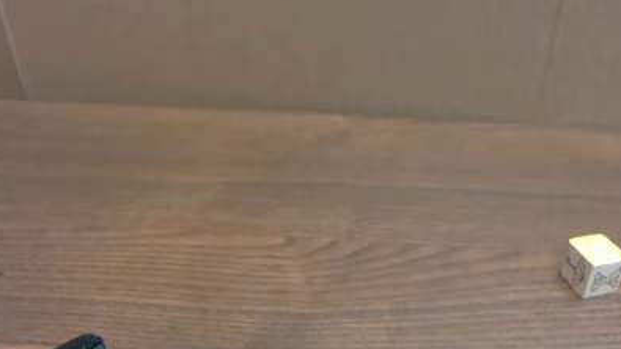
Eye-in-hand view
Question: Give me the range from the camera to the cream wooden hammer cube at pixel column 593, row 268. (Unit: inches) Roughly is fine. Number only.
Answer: 13

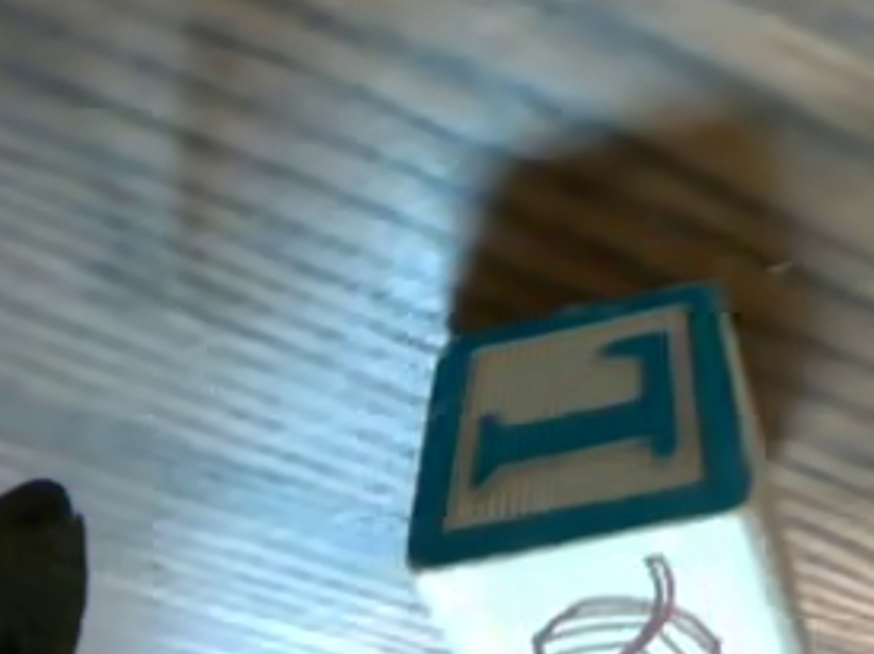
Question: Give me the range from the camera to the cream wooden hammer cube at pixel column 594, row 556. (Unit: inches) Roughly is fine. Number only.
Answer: 3

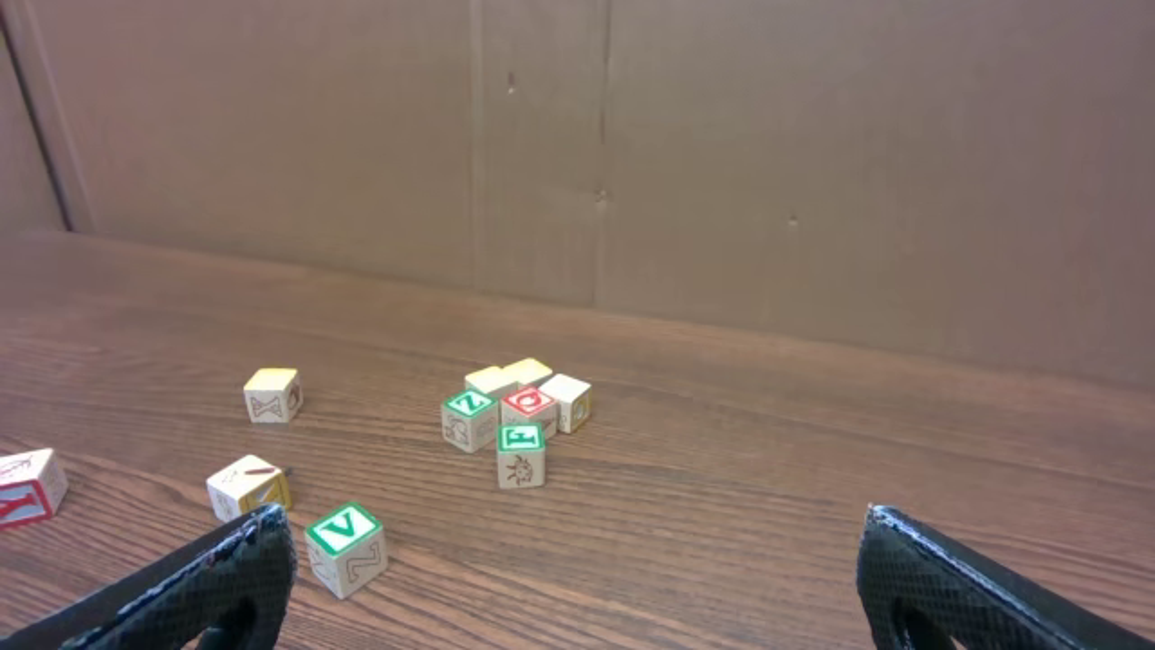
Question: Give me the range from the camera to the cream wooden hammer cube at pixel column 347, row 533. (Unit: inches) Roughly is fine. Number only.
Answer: 12

